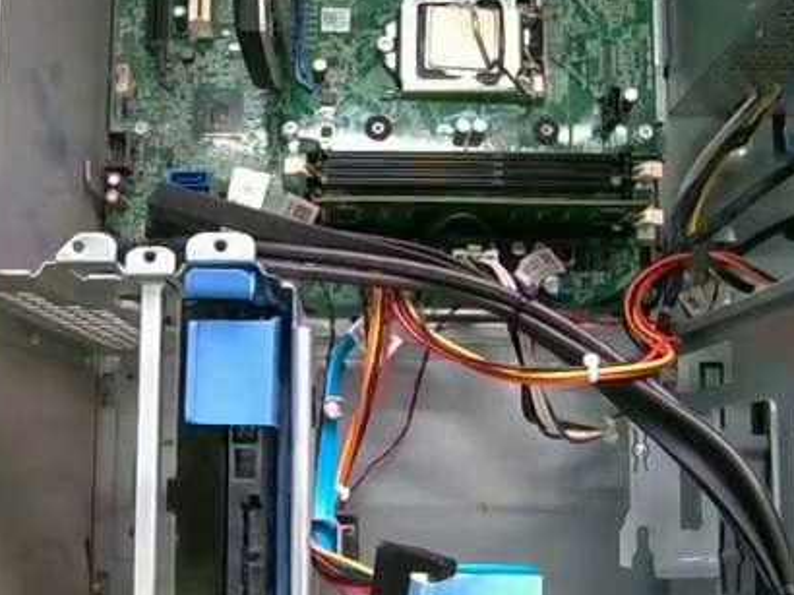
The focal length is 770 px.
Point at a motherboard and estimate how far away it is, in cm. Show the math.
Position in the image: (444, 88)
Endpoints: (109, 117), (657, 117)
Apparent span = 657 - 109 = 548 px
Physical span ≈ 24.4 cm
Distance from the camera = focal length * physical span / apparent span = 770 * 24.4 / 548 = 34.3 cm
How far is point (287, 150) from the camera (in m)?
0.338
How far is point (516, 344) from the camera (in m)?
0.282
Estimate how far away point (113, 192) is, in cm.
32.5
